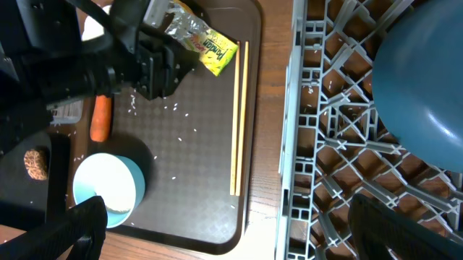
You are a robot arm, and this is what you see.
- need to line the fingers up with the carrot @ (100, 126), which way, left or right?
- Left
- How much reach is still needed along the approach axis to get level with the carrot @ (100, 126)? A rough figure will do. Spell it out.
- Twenty-nine centimetres
